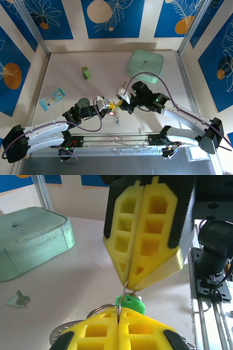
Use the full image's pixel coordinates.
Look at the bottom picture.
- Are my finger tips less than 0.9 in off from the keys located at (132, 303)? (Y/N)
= Y.
